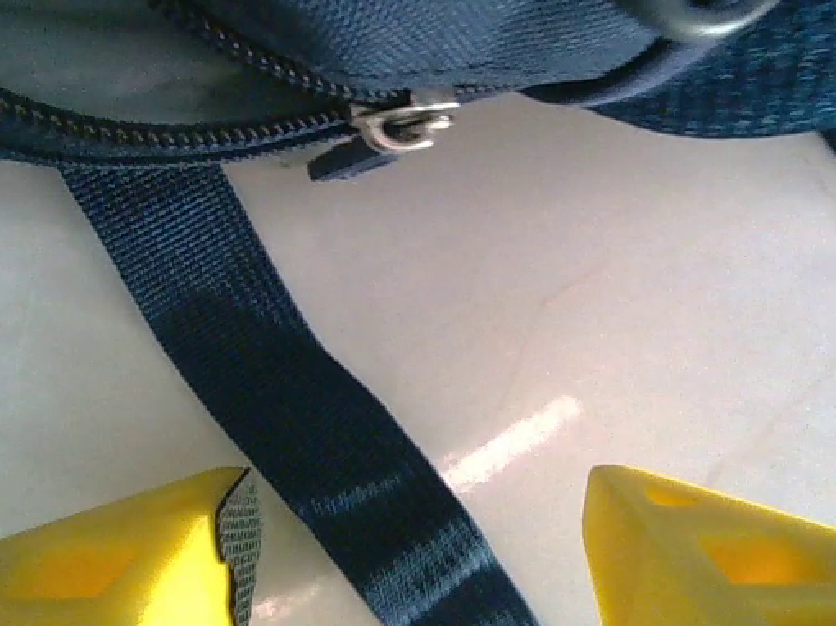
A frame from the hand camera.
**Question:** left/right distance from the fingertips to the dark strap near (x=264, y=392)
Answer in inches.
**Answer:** left by 1.1

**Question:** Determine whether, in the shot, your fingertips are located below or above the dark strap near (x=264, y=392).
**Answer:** below

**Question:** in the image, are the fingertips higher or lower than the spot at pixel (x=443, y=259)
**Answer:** lower

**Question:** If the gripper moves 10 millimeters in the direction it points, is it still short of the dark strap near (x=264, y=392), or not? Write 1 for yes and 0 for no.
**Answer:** 1

